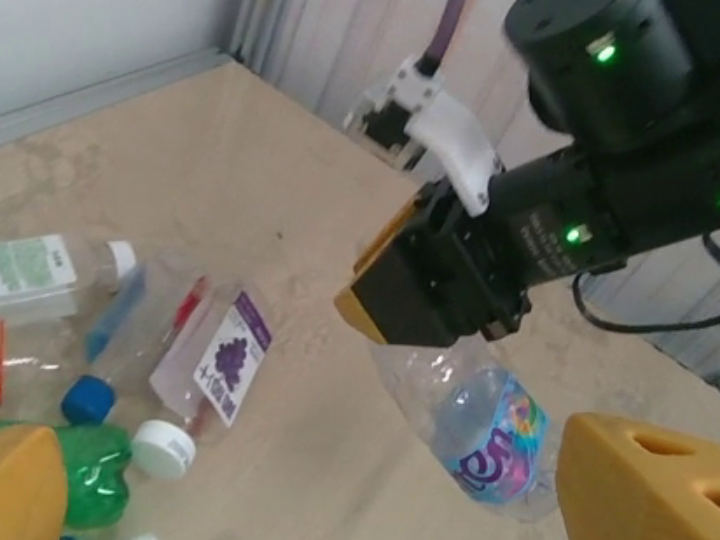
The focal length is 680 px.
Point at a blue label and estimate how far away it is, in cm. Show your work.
Position in the image: (498, 470)
Opposite edges: (473, 496), (539, 406)
Apparent span = √((539 − 473)² + (496 − 406)²) = 112 px
Actual span ≈ 6.4 cm
Distance = focal length × actual span ÷ apparent span = 680 × 6.4 ÷ 112 = 38.9 cm
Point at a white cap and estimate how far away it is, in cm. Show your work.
Position in the image: (163, 450)
Opposite edges: (135, 437), (190, 464)
Apparent span = √((190 − 135)² + (464 − 437)²) = 61 px
Actual span ≈ 3.9 cm
Distance = focal length × actual span ÷ apparent span = 680 × 3.9 ÷ 61 = 43.5 cm
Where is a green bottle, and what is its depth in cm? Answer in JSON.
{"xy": [93, 450], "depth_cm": 41.3}
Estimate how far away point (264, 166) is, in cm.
76.7
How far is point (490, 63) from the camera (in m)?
0.80
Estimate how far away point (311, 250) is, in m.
0.69
